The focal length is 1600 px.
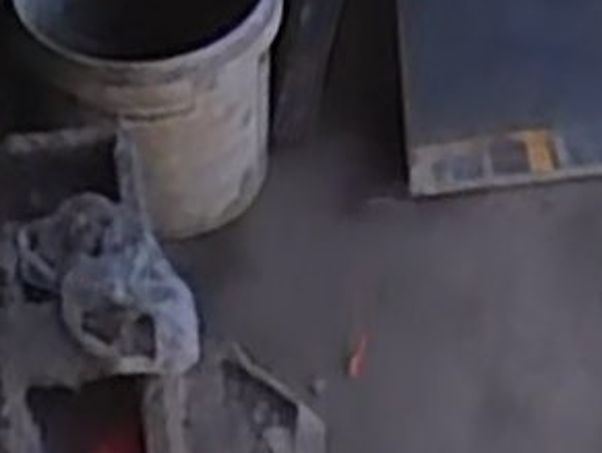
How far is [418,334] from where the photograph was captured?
5.946ft

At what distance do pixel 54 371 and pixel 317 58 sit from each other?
0.69 metres

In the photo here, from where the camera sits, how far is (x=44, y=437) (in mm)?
1325

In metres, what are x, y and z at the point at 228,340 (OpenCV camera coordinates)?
(-0.080, 0.126, 1.787)

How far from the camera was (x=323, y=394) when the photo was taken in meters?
1.77

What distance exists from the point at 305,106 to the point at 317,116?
0.02m

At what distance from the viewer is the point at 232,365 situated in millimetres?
1759

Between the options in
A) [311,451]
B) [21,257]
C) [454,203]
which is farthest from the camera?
[454,203]

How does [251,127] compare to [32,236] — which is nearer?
[32,236]

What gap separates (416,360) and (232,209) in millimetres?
290

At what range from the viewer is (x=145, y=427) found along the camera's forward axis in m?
1.32

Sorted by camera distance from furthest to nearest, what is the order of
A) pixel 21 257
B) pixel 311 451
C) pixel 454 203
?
pixel 454 203
pixel 311 451
pixel 21 257

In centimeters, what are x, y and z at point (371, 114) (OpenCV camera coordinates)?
(8.7, -13.8, 196.4)

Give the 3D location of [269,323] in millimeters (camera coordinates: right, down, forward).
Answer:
(-35, 109, 1809)

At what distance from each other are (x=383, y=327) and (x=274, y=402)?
0.527ft

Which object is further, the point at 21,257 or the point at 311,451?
the point at 311,451

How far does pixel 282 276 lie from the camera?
1.85 m

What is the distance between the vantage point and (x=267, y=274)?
1.85 m

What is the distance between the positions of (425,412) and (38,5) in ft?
2.18

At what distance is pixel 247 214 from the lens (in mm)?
1898

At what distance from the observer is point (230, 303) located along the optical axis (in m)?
1.82

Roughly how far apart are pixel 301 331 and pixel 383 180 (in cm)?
22.9
